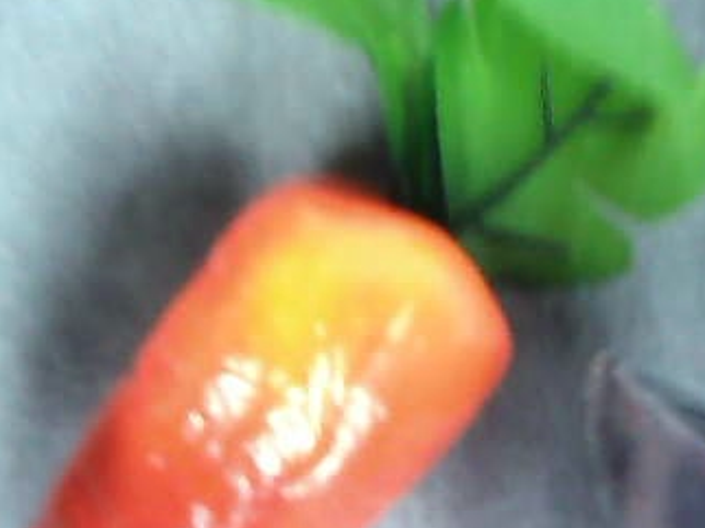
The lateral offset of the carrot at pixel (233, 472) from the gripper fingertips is 0.7 cm left.
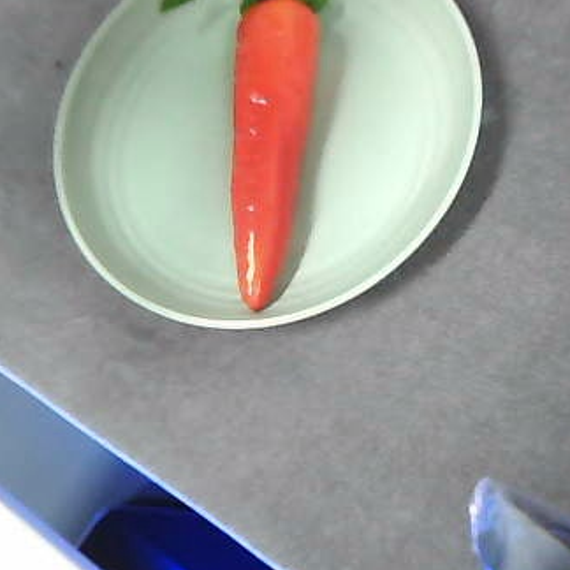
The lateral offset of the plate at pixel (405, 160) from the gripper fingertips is 9.0 cm right.
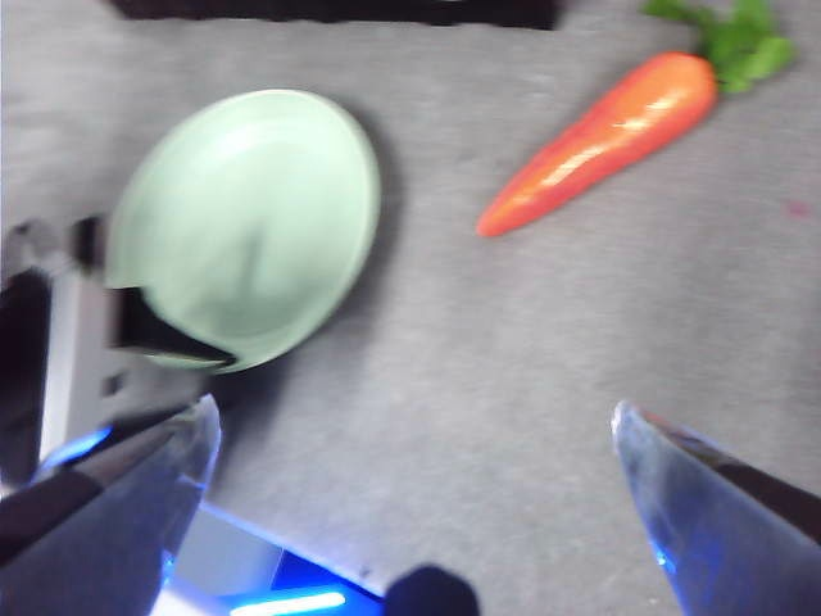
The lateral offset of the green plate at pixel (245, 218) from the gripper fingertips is 12.3 cm left.
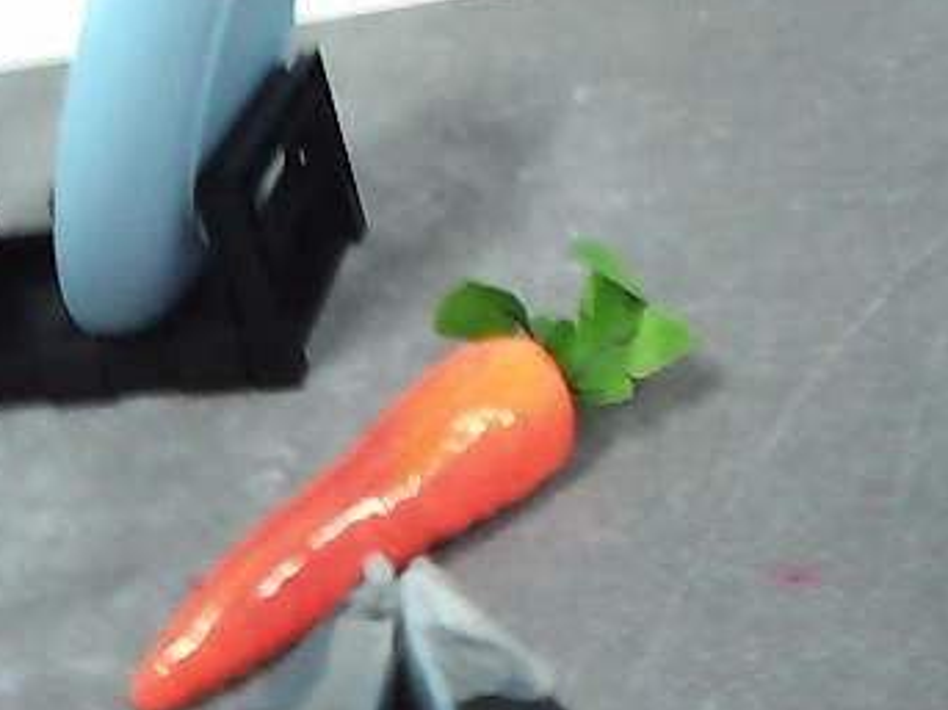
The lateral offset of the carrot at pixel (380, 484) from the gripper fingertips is 0.5 cm left.
